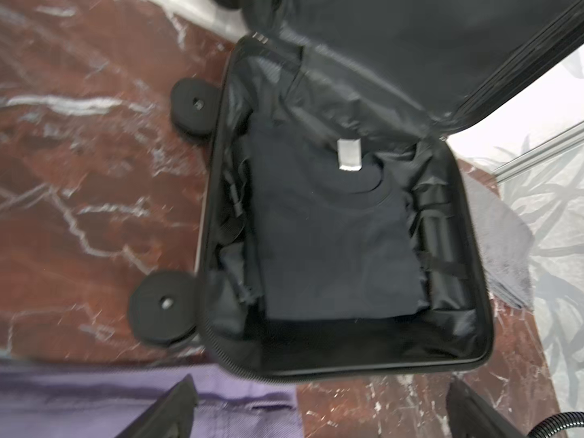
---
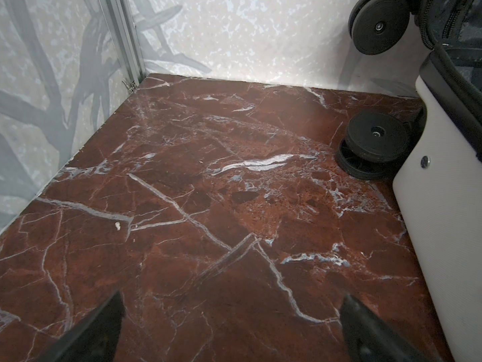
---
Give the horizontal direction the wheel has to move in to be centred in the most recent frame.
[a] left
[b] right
a
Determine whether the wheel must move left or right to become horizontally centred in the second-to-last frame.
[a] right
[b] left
a
